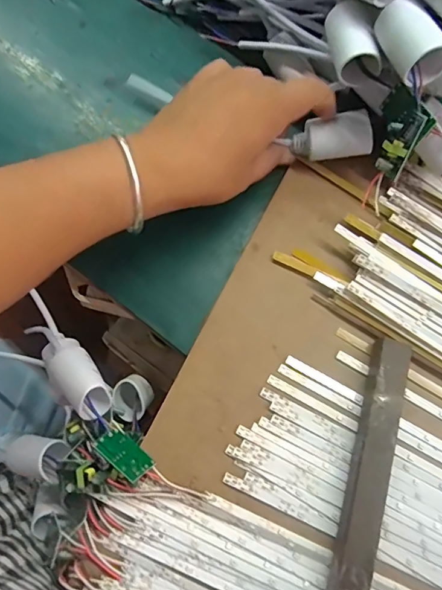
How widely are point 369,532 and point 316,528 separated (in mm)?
32

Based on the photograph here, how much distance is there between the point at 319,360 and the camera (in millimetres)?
295

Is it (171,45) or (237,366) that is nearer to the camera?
(237,366)

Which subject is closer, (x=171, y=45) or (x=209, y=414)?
(x=209, y=414)

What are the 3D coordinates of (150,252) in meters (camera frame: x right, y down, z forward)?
(-0.050, -0.030, 0.318)

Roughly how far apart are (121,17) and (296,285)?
0.26 m

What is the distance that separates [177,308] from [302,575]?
0.598 ft

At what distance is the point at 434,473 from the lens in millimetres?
279

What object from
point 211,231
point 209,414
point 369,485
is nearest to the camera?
point 369,485

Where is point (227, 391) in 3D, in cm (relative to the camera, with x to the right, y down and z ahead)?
(0.5, 6.3, 29.0)

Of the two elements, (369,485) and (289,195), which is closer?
(369,485)

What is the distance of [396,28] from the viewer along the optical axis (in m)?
0.26

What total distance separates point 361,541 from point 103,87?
0.36 meters

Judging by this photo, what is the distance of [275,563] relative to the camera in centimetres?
26.2

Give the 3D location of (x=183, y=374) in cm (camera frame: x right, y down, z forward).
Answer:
(-2.4, 5.2, 29.2)

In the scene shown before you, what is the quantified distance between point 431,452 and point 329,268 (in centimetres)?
13.6

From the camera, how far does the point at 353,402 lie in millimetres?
289

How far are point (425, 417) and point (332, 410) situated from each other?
0.06 meters

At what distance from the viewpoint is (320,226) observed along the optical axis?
0.32 m

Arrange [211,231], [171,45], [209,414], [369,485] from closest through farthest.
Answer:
1. [369,485]
2. [209,414]
3. [211,231]
4. [171,45]

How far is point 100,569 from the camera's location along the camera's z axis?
0.26 metres

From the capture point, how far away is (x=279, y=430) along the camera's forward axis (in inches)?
11.05

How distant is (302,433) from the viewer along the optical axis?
0.924 feet
